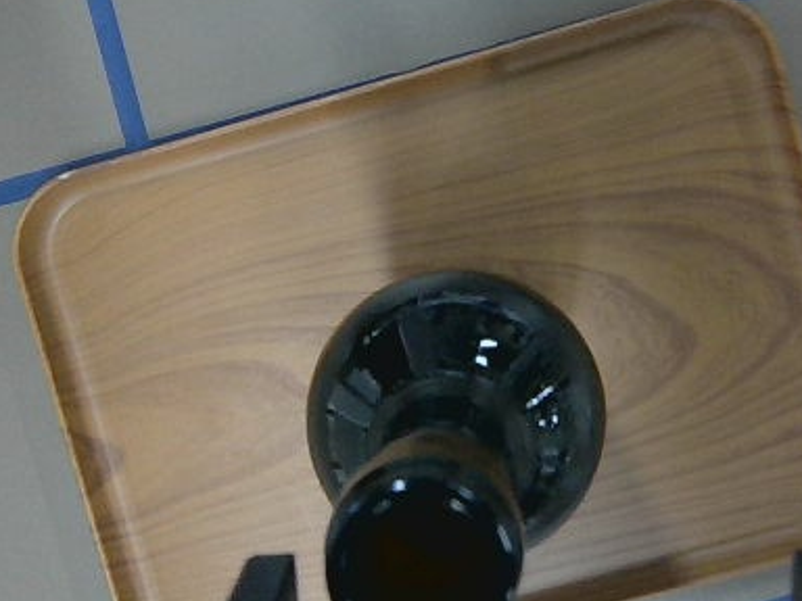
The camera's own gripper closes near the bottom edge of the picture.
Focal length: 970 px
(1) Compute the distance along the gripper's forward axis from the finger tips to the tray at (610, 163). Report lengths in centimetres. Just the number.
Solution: 24.2
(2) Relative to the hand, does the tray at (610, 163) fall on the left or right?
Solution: right
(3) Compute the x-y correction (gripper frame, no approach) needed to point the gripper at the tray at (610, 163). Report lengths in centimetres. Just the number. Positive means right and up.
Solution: [4.7, 6.4]
